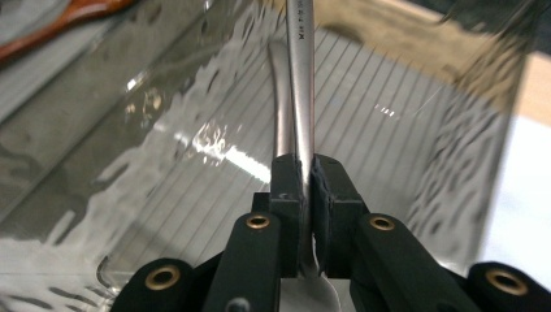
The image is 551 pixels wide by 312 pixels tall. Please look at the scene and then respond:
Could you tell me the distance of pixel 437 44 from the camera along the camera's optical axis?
0.208 metres

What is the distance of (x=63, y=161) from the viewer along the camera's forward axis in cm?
11.4

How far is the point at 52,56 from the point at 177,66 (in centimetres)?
14.6

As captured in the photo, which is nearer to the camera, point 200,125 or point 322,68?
point 200,125

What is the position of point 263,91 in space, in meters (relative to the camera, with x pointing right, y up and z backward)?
(-0.009, 0.048, -0.211)

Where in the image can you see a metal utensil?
(299, 78)

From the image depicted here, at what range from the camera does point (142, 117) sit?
14.4cm

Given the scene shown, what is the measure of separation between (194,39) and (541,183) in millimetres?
238

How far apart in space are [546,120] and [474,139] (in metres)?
0.140

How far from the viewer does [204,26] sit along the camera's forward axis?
0.159 metres

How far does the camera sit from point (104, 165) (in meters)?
0.133

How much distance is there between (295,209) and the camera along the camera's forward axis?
7.3cm

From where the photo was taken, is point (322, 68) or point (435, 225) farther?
point (322, 68)

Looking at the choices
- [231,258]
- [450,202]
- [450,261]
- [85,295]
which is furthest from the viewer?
[85,295]

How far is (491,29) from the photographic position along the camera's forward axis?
183mm

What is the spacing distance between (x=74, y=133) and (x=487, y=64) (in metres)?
0.246

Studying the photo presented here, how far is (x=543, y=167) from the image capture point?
0.625 ft

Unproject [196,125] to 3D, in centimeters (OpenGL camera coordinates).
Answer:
(-5.3, 2.1, -19.2)
